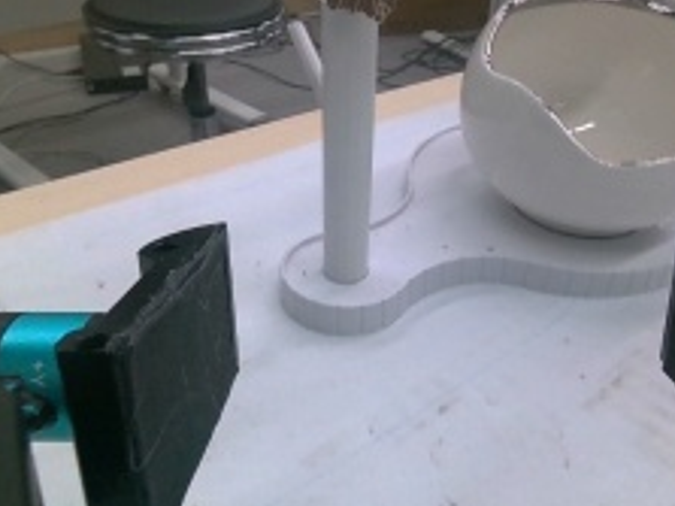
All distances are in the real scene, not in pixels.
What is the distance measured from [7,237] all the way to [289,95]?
177.6 cm

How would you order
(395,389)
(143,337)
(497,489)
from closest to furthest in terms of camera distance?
(143,337) → (497,489) → (395,389)

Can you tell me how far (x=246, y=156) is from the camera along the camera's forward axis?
17.17 inches

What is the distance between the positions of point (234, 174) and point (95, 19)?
76.0 centimetres

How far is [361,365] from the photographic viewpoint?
267mm

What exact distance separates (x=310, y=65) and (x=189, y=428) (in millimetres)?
207

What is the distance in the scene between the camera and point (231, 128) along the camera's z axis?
1807mm

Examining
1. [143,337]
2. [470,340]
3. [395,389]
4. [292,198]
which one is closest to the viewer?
[143,337]

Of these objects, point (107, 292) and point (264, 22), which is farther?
point (264, 22)

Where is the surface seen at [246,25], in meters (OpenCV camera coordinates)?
(-0.136, -0.347, 1.024)

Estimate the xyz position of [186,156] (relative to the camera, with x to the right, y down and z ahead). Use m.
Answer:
(-0.098, -0.063, 0.440)

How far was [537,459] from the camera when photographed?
0.754ft

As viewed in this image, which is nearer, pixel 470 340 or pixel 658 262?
pixel 470 340

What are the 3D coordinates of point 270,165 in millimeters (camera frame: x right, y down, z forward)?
(-39, -53, 402)

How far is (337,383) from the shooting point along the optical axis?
0.26 metres

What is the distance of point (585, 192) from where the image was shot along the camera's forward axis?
0.921 feet

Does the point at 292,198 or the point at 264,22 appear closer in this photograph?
the point at 292,198

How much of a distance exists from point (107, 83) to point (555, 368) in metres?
2.01

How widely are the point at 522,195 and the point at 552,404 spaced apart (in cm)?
10.1

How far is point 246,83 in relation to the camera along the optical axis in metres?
2.12

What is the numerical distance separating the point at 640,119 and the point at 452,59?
2.13 metres

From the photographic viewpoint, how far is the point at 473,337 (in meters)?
0.28

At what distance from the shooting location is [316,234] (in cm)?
34.2
